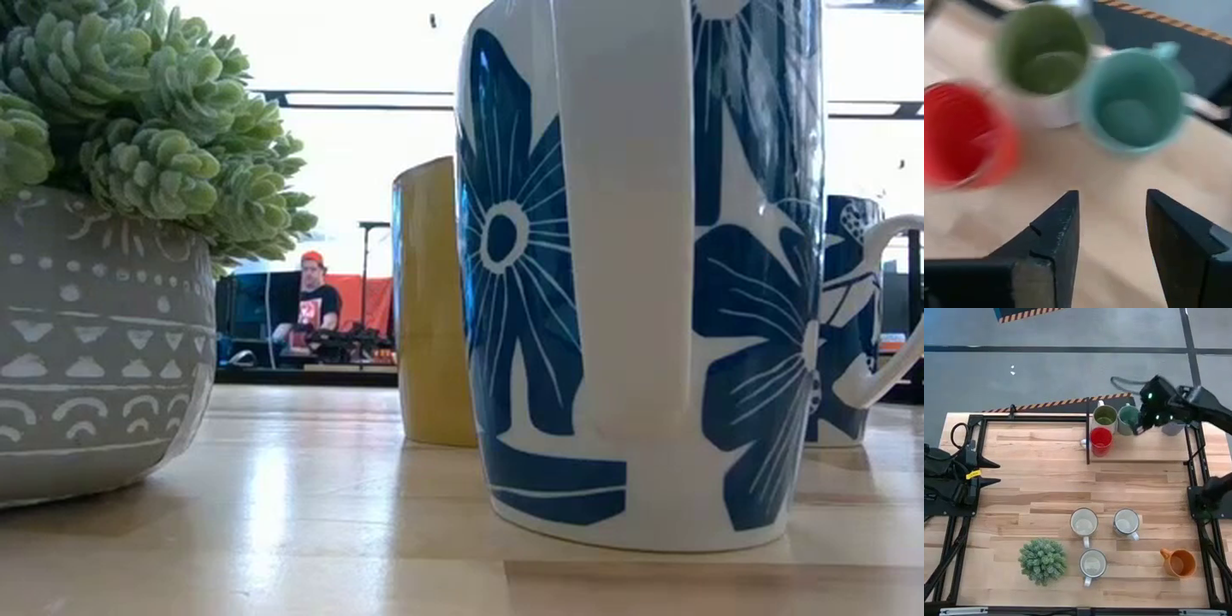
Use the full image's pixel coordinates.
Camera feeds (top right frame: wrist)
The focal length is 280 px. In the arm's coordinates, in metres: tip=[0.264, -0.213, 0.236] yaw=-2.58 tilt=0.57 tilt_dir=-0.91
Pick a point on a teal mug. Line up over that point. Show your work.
Teal mug: at (1132, 98)
Where the gripper would land: (1110, 209)
Gap right in the image ≈ 0.026 m
Gap up in the image ≈ 0.121 m
Image right, in the arm's axes = (cos(yaw), sin(yaw)) = (cos(-2.58), sin(-2.58)) = (-0.846, -0.533)
Image up, in the arm's axes = (-sin(yaw), cos(yaw)) = (0.533, -0.846)
Move = gap right * image right + gap up * image up = 0.026 * (-0.846, -0.533) + 0.121 * (0.533, -0.846) = (0.042, -0.116) m
Goal = tip + move = (0.264, -0.213) + (0.042, -0.116) = (0.306, -0.329) m
Distance to move = sqrt(0.042^2 + (-0.116)^2) = 0.123 m
Lined up before moving (within 0.02 m)? 0.123 >= 0.02, so no
